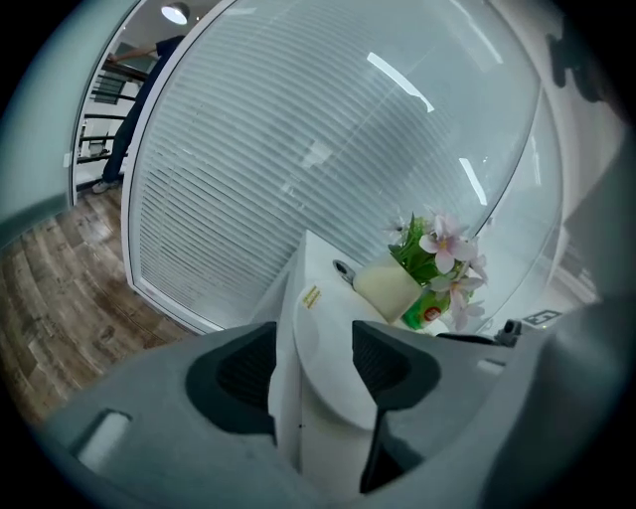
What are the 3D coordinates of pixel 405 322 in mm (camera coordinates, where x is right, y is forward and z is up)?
(177, 259, -142)

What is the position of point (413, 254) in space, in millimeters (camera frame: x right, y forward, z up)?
(136, 191, -3)

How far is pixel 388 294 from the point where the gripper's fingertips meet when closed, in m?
0.123

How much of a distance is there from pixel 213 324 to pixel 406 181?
0.921 metres

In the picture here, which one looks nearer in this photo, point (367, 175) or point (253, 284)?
point (367, 175)

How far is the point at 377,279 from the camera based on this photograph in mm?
208

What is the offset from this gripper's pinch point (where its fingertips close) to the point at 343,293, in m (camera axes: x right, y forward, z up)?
(0.025, 0.078, 0.000)

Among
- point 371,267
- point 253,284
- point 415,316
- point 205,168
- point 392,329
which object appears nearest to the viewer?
point 392,329

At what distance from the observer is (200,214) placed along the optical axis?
0.342 m

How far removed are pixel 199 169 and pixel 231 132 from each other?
0.404 ft

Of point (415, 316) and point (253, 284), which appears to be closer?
point (415, 316)

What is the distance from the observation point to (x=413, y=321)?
0.250 meters

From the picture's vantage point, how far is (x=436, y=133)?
27.0cm

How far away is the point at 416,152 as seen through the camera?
0.298 m

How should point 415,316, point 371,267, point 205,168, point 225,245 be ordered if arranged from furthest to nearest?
point 225,245, point 205,168, point 415,316, point 371,267

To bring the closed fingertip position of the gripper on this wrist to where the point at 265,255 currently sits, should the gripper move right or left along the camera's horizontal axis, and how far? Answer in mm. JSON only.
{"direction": "left", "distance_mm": 154}

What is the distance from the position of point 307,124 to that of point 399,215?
323 mm

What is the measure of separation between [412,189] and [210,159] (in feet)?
1.714

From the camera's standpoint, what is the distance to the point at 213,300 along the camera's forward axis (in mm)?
475

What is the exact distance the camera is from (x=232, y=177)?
1.023 feet

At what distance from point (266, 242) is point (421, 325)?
16.16 inches

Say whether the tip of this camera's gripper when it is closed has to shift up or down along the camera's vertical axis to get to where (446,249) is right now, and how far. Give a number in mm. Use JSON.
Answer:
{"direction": "up", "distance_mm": 57}

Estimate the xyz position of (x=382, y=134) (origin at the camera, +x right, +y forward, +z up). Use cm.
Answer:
(15.1, 28.3, 27.6)

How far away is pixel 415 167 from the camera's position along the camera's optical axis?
31.6cm

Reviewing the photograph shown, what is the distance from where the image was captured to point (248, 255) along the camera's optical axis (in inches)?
15.90

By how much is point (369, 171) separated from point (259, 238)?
32.4cm

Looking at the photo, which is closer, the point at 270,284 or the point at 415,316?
the point at 415,316
